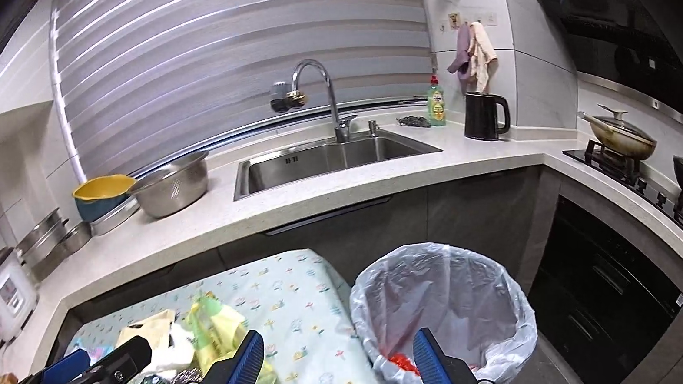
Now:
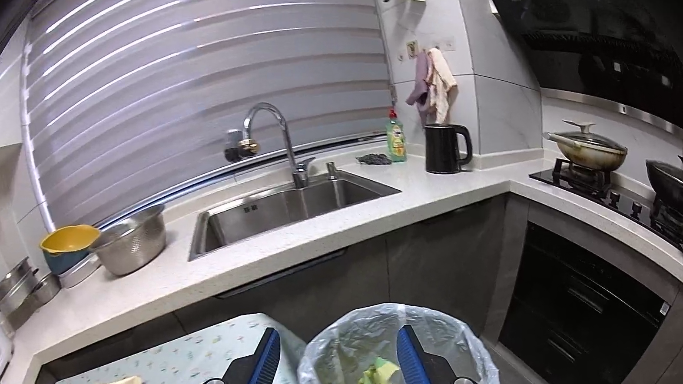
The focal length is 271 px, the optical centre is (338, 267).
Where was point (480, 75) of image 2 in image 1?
[520, 51]
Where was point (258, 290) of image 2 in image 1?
[305, 229]
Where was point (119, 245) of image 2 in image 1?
[161, 187]
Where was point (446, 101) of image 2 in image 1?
[486, 72]
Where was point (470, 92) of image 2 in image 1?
[510, 66]
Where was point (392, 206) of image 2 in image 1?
[434, 163]
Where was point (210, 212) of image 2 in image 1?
[251, 161]
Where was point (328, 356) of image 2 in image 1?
[376, 288]
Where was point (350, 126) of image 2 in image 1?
[392, 89]
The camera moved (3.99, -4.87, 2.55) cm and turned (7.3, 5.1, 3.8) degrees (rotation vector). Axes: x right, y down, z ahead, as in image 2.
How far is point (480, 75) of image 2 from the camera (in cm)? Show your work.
In image 1: (520, 51)
Lens distortion: too large to triangulate
Depth ≈ 65.3 cm
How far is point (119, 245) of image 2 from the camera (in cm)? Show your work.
In image 1: (161, 187)
Lens distortion: too large to triangulate
Depth ≈ 50.9 cm
